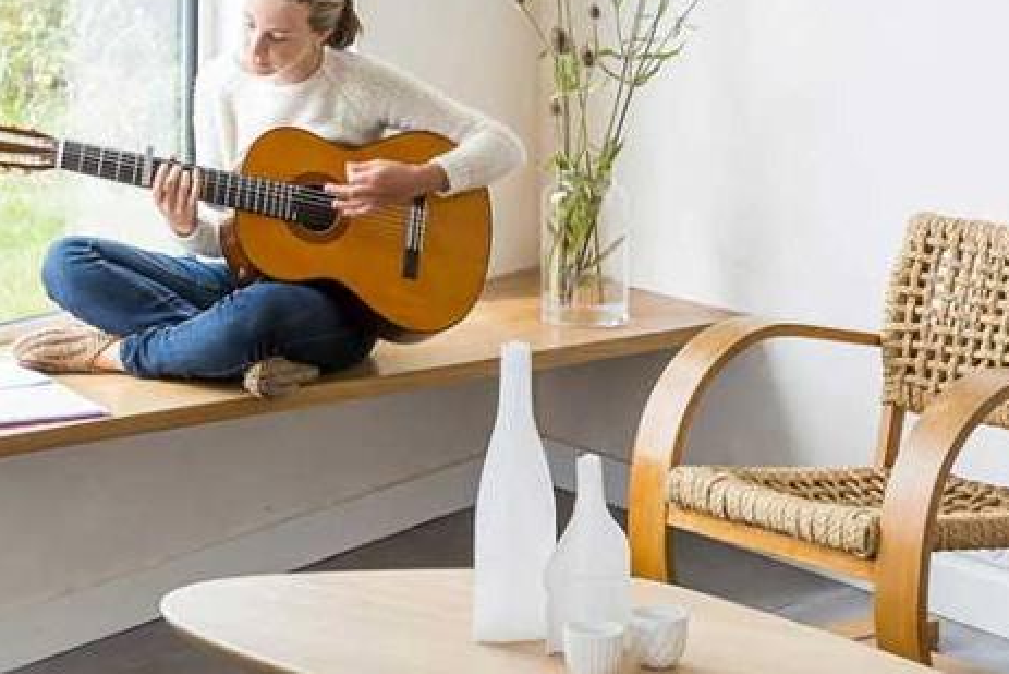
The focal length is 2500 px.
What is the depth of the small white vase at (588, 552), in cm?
279.1
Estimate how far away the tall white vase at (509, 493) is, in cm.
289.8
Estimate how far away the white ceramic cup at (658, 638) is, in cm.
277.9
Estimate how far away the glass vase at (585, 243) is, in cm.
457.0
